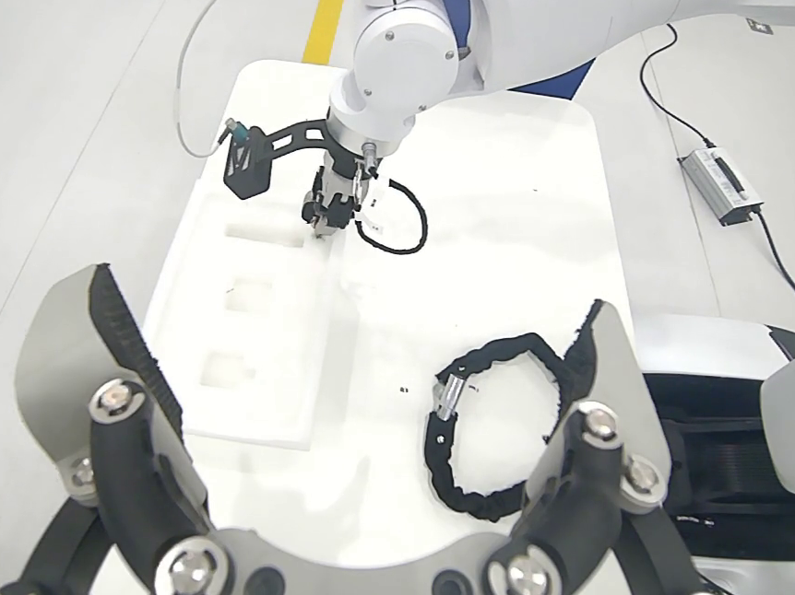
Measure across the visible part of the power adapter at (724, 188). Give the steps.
True size ≈ 29.3 cm
Edge pixels: (696, 149), (748, 221)
Size in pixels = √((748 - 696)² + (221 - 149)²) = 89 px
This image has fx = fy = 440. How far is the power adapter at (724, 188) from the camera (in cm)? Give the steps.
Depth = focal length · true size / size in pixels = 440 · 29.3 / 89 = 144.9 cm
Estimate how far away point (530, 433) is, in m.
0.487
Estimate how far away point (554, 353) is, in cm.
51.2
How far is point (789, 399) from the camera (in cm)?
47.8
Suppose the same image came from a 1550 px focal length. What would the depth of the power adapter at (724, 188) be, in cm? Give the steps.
Depth = focal length · true size / size in pixels = 1550 · 29.3 / 89 = 510.3 cm
